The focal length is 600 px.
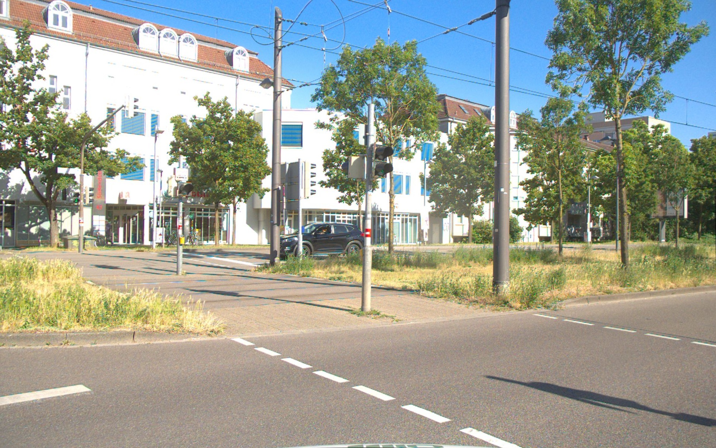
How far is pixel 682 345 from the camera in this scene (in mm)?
8286

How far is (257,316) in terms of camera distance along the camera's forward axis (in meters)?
9.89

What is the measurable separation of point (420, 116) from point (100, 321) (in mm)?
18905

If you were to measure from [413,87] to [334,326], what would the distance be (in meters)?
15.5

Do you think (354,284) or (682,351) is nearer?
(682,351)

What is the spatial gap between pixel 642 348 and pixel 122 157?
113ft

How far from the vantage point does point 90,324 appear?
786 cm

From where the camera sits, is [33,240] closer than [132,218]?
Yes

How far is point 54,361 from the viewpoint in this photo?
6.58 metres

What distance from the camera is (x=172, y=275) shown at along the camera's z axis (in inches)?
703

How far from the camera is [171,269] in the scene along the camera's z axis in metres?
20.5

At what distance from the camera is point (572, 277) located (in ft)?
48.1

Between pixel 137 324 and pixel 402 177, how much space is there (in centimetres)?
5016

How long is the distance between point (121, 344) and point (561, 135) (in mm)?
25701

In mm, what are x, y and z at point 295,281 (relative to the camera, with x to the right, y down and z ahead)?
(-1813, 1550, 16053)

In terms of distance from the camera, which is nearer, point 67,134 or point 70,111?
point 67,134

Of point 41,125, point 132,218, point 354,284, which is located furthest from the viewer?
point 132,218

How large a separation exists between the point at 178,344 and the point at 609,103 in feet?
41.1

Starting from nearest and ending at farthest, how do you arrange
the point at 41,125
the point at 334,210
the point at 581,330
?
the point at 581,330, the point at 41,125, the point at 334,210

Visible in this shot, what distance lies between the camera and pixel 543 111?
30351 millimetres

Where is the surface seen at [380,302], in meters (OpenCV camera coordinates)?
(0.32, 1.48, 11.45)

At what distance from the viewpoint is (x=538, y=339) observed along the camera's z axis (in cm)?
846

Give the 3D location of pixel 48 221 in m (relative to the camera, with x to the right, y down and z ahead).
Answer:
(-21.44, 0.04, 40.97)
